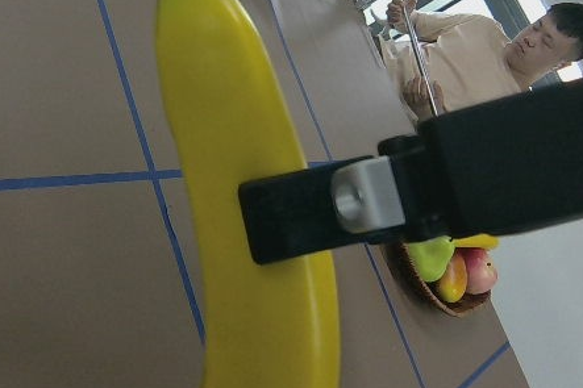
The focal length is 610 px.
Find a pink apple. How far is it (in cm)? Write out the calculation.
Position in the image: (482, 271)
Endpoints: (475, 247), (483, 292)
Span in pixels = sqrt((483 - 475)**2 + (292 - 247)**2) = 46 px
Actual span ~ 7.9 cm
Depth = focal length * actual span / span in pixels = 610 * 7.9 / 46 = 104.8 cm
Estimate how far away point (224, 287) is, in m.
0.207
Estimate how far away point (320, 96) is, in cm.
107.3
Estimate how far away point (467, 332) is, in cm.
109.3
